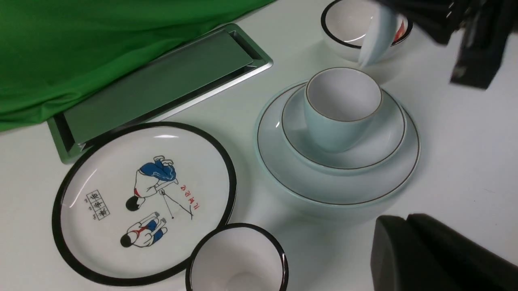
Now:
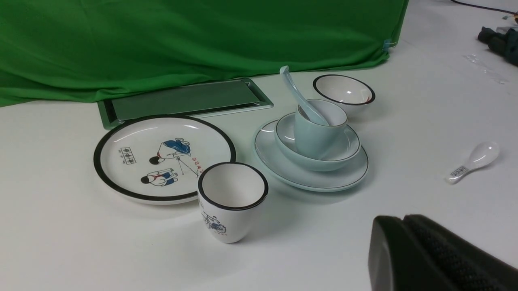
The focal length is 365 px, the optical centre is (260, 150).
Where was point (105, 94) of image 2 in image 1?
[52, 107]
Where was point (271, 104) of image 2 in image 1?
[270, 61]
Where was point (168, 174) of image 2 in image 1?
[154, 224]
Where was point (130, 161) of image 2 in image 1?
[102, 212]
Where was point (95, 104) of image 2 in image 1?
[45, 125]
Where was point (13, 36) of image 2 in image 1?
out of view
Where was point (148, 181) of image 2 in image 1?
[130, 242]
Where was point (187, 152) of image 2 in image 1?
[173, 177]
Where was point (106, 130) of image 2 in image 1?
[65, 166]
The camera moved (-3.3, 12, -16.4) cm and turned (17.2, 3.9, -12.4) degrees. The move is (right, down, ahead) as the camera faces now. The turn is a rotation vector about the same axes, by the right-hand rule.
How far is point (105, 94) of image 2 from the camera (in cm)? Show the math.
In image 1: (52, 107)
Lens distortion: small
Without the rotation = (52, 107) rotated by (-17.2, -3.9, 12.4) degrees = (23, 169)
Parallax in x = 23 - 105 = -82 px
Pixels from centre = 23 - 260 = -237 px
Depth = (focal length * move right - pixels from centre * move ahead) / parallax = (365 * (-3.3) - (-237) * (-16.4)) / (-82) = (-1204.5 - 3886.8) / (-82) = -5091.3 / (-82) = 62.1 cm
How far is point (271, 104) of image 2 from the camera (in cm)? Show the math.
In image 1: (270, 61)
Lens distortion: small
Without the rotation = (270, 61) rotated by (-17.2, -3.9, 12.4) degrees = (252, 173)
Parallax in y = 173 - 104 = 69 px
Pixels from centre = 173 - 150 = 23 px
Depth = (focal length * move down - pixels from centre * move ahead) / parallax = (365 * 12 - 23 * (-16.4)) / 69 = (4380 - (-377.2)) / 69 = 4757.2 / 69 = 68.9 cm
